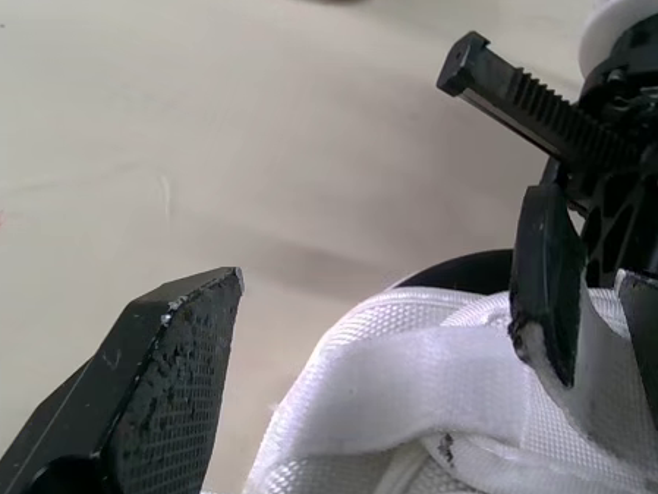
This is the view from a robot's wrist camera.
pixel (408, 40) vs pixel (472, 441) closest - Pixel (472, 441)
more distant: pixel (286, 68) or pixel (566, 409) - Pixel (286, 68)
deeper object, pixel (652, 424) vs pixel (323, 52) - Pixel (323, 52)
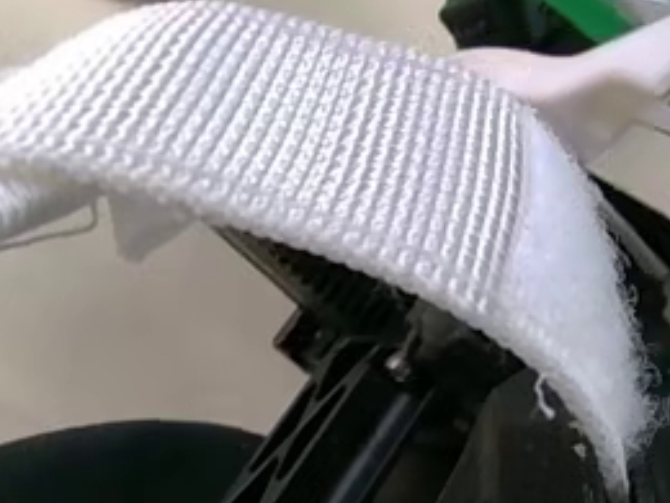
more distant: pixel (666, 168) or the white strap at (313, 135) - Pixel (666, 168)
